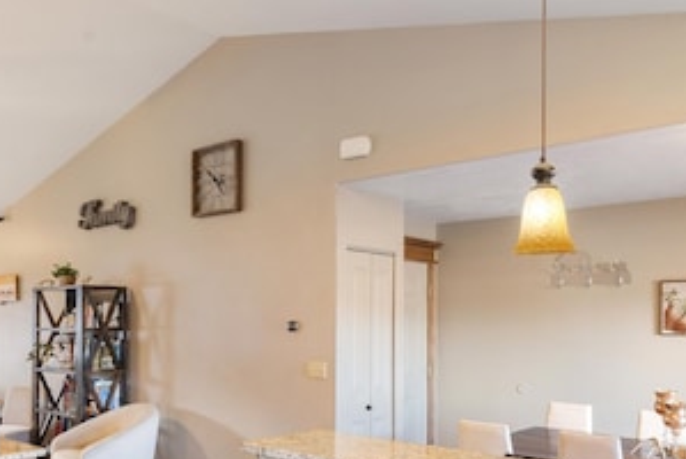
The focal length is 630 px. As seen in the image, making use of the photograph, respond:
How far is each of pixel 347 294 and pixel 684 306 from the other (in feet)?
9.78

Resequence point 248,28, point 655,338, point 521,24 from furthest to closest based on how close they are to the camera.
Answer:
point 655,338 > point 248,28 > point 521,24

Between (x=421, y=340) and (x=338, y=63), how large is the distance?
9.93 feet

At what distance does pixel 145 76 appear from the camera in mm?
5478

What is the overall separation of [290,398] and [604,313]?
10.2ft

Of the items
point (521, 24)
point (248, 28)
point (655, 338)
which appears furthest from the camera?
point (655, 338)

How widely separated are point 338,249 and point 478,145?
3.80ft

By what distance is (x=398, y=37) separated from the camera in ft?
14.0

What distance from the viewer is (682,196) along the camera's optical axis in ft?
17.9

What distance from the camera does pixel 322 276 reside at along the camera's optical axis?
4.39 meters

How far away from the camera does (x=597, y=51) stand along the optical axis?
349 cm

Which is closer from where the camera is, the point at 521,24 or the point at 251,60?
the point at 521,24

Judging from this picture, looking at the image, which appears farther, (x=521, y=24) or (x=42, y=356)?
(x=42, y=356)

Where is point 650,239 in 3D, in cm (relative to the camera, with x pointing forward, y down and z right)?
(564, 13, 262)

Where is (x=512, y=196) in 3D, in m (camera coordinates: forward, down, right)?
(5.22, -0.23, 1.34)

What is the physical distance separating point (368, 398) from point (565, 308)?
2.49 meters

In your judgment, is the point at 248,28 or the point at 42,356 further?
the point at 42,356

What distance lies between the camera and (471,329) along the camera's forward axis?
651 centimetres

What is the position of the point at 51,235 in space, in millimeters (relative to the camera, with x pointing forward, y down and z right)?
(6689, 79, -3197)

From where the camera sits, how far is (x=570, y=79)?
3.56m

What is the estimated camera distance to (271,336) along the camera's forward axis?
4.60m

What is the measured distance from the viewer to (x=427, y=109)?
161 inches

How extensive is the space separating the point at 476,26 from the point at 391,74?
0.60 m
